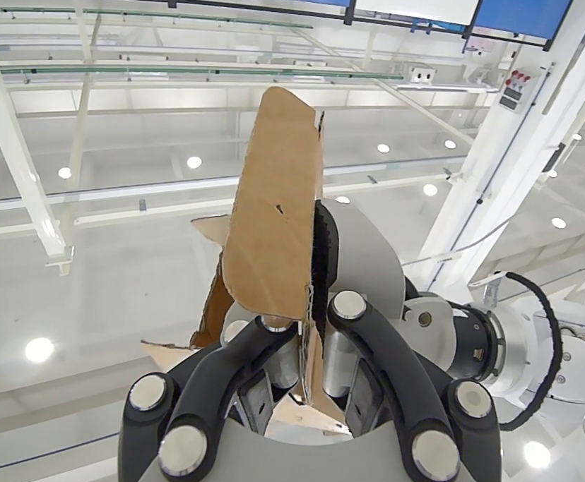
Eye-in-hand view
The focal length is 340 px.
**Question:** Using depth, how far is the point at (115, 308) from the carton at (276, 197)?
**Answer:** 398 cm

**Question:** Can you measure the point at (581, 456) to the point at (298, 265)?
**Answer:** 440 cm

**Question:** Could you work out the distance between the point at (130, 215) and the point at (222, 410)?
**Answer:** 434 cm

**Question:** Find the distance between the carton at (276, 197) and the camera.
**Answer:** 10 cm

**Question:** Determine whether the point at (130, 215) or the point at (85, 430) is closer to the camera.
**Answer:** the point at (85, 430)

**Question:** Depth reading at the point at (115, 308)?
**Answer:** 360 cm

